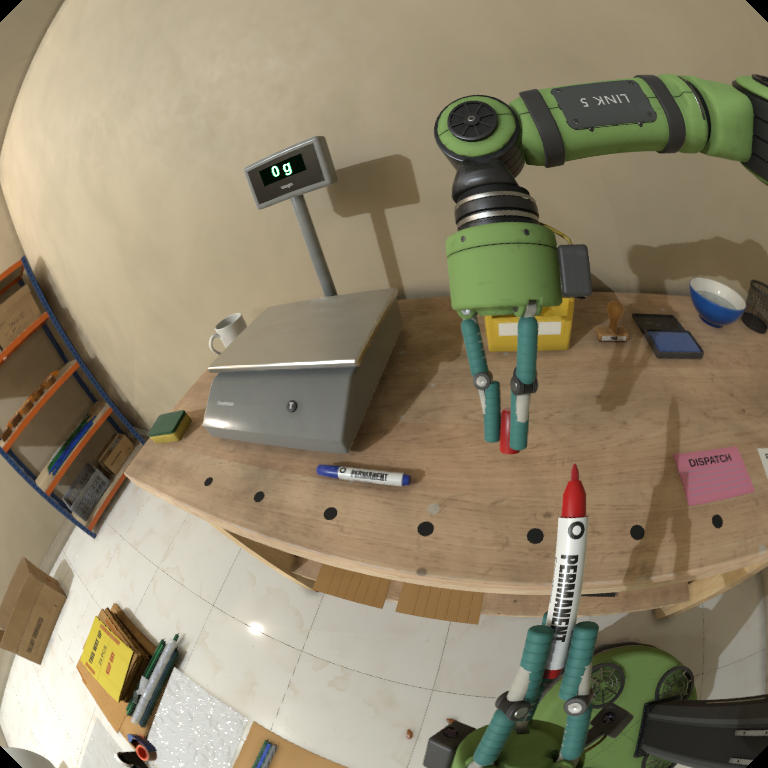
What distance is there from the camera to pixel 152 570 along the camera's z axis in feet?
3.985

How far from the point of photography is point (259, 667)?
81.7 cm

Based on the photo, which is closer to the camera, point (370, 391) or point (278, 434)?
point (278, 434)

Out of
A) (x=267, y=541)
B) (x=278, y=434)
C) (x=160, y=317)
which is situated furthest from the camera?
(x=160, y=317)

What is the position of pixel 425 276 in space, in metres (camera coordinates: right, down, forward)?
(0.100, -0.259, 0.732)

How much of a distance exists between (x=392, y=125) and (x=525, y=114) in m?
0.502

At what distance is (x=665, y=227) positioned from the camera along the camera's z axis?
0.447 metres

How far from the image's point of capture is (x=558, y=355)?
0.479 meters

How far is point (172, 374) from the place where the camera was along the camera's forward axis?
4.536 ft

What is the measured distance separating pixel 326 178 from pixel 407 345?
350mm

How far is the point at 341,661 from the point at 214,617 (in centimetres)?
62.8

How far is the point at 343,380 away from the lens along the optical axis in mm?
430

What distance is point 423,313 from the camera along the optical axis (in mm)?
694

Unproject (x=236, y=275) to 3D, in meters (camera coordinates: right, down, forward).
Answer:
(-0.456, -0.335, 0.872)

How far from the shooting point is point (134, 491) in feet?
5.677

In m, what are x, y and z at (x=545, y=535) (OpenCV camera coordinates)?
(0.168, 0.158, 0.276)

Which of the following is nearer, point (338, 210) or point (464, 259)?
point (464, 259)

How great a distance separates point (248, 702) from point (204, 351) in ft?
4.753

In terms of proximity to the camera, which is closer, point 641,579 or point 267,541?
point 641,579

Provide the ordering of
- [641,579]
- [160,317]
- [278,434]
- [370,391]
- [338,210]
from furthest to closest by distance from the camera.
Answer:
[160,317] > [338,210] > [370,391] > [278,434] > [641,579]

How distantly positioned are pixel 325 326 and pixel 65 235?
1.747 metres

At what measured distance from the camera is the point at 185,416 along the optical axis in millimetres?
583

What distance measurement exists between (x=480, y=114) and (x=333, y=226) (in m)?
0.609
